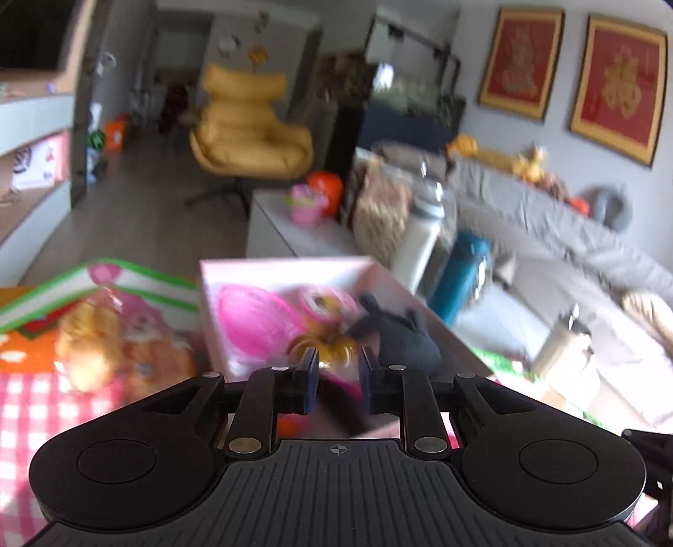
Operator: Where in the image can you see an open pink box?
Robot: (286,265)
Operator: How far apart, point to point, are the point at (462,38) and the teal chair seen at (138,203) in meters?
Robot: not in this picture
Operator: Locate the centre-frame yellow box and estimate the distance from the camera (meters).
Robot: not in frame
